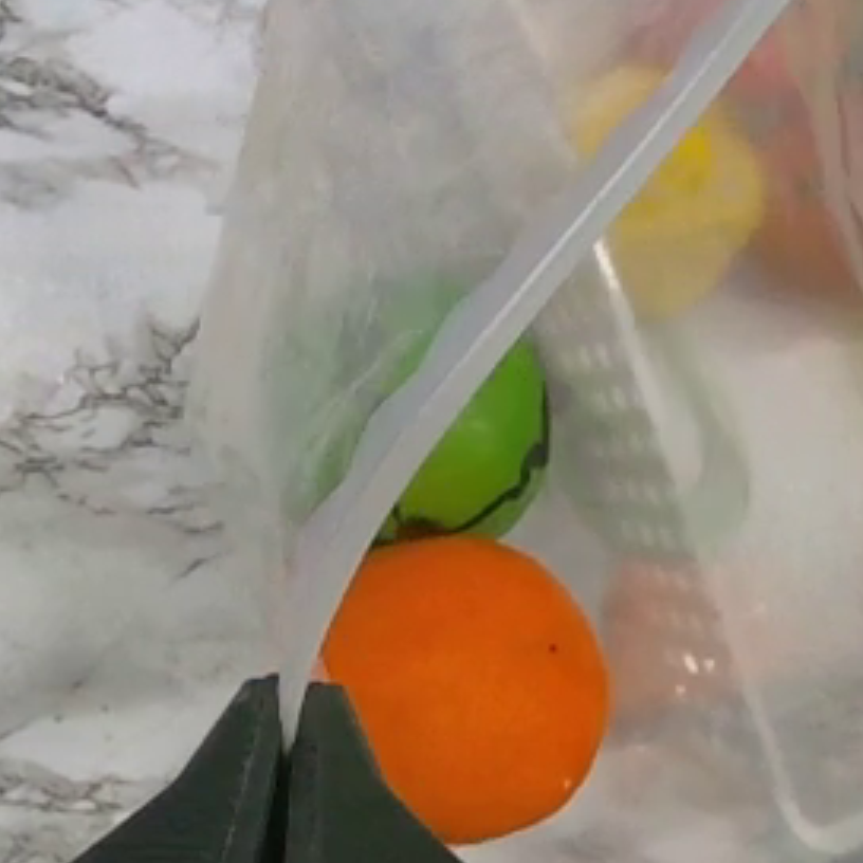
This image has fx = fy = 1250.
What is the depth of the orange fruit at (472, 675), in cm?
28.0
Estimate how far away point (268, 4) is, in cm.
40.2
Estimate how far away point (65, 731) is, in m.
0.399
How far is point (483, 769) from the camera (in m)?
0.267
